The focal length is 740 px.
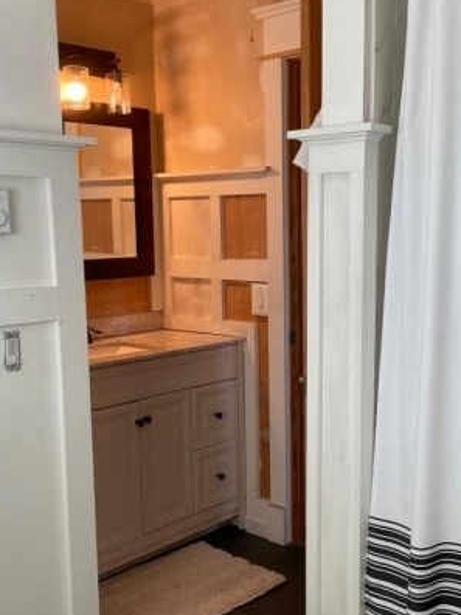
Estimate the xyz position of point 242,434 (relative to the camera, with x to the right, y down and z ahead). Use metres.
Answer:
(0.06, 0.57, 3.34)

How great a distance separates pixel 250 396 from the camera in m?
3.31

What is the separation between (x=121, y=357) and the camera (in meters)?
2.84

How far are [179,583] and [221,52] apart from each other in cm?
224

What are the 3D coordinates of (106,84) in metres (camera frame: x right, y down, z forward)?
(-0.54, -0.97, 3.31)

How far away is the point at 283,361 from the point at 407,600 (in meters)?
1.51

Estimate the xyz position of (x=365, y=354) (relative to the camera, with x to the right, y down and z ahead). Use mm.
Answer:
(333, 117, 1822)

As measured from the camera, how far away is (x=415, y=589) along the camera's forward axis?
1682mm

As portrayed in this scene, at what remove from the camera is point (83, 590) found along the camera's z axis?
6.96ft

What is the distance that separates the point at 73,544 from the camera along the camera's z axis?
209 centimetres

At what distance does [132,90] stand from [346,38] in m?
1.90

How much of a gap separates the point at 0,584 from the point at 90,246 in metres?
1.67

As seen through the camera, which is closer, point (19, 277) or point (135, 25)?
point (19, 277)

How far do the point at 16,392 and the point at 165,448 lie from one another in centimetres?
117

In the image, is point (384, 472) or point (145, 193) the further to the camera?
point (145, 193)

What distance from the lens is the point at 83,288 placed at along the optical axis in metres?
2.10

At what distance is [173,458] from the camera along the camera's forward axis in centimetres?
307

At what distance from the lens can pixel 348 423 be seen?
1.87 m

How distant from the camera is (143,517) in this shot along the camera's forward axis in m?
2.95

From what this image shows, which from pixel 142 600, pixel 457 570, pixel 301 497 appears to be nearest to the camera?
pixel 457 570

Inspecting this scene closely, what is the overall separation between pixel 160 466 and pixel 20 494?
109 cm

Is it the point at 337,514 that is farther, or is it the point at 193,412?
the point at 193,412

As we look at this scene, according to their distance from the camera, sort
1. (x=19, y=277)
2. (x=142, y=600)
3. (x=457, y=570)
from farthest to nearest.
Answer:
(x=142, y=600) → (x=19, y=277) → (x=457, y=570)
